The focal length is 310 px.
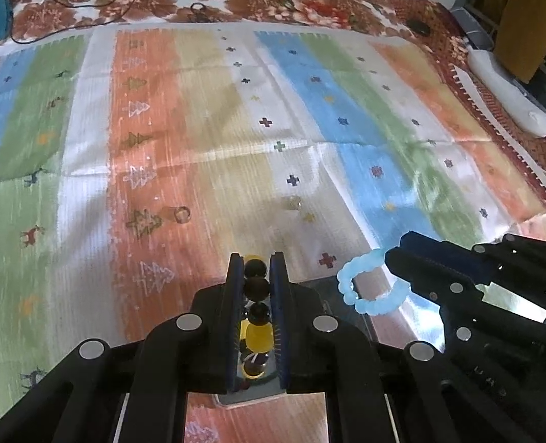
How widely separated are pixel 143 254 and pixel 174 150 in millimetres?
152

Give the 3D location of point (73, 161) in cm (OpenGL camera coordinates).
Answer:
(-25.5, 7.2, -33.7)

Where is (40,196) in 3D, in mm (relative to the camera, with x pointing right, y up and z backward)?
(-278, 23, -299)

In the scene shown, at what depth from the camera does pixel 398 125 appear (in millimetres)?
538

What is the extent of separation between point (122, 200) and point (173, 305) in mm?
138

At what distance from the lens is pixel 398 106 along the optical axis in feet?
1.904

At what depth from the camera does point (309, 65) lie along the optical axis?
582mm

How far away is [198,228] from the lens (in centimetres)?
34.0

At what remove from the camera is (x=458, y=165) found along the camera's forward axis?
0.517 m

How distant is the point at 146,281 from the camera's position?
0.289 m

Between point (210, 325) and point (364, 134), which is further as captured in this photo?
point (364, 134)

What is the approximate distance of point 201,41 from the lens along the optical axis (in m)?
0.553

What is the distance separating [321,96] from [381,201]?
229 mm

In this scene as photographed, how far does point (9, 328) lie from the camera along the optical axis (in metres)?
0.215

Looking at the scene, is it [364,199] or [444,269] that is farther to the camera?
[364,199]

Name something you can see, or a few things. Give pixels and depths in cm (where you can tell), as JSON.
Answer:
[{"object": "pale blue bracelet", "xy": [370, 283]}, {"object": "striped bedspread", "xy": [200, 137], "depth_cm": 40.8}, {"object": "metal tray", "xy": [251, 395], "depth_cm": 20.1}]

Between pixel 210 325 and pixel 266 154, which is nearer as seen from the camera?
pixel 210 325

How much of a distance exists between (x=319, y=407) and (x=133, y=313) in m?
0.195
